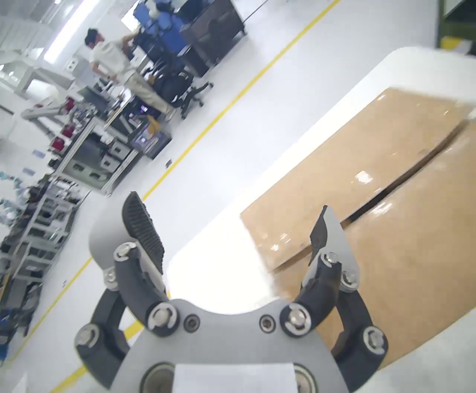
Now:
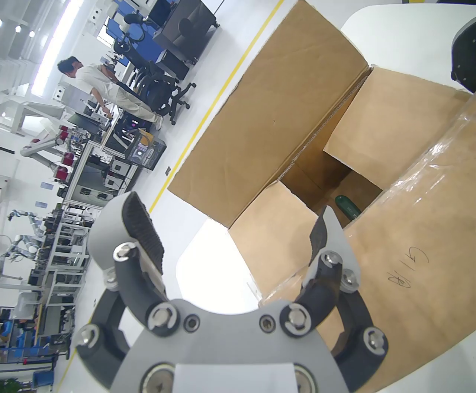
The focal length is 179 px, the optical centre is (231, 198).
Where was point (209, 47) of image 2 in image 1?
[232, 52]
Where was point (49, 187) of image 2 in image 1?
[40, 156]
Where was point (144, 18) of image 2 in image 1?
[175, 10]
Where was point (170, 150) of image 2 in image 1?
[174, 143]
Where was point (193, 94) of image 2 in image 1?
[208, 93]
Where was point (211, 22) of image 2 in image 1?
[240, 28]
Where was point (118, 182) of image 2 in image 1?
[114, 165]
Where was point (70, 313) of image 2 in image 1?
[36, 290]
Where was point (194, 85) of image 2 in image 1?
[211, 85]
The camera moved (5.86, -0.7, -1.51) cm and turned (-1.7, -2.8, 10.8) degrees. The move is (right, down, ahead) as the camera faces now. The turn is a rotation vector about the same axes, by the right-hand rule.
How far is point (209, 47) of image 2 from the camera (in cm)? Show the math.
Same point in image 1: (232, 52)
Lens distortion: too large to triangulate
Estimated depth ≈ 266.5 cm
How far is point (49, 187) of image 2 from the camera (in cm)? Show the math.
Same point in image 1: (40, 156)
Lens distortion: too large to triangulate
Estimated depth ≈ 448.2 cm
